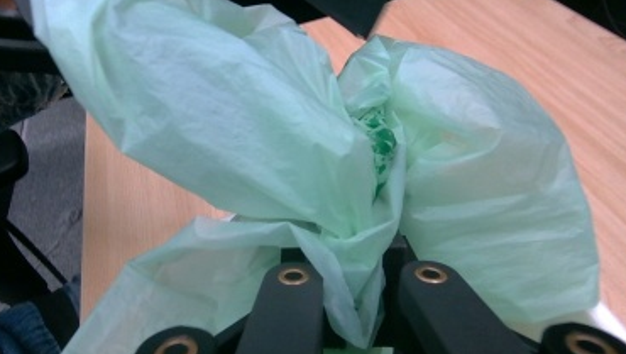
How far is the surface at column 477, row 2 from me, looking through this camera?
19.5 in
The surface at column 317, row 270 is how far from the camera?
3.1 in
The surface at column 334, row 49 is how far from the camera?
17.8 in
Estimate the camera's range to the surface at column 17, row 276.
18.6 in
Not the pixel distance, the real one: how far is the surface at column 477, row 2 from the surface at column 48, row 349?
24.2 in
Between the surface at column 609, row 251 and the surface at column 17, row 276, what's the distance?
25.4 in
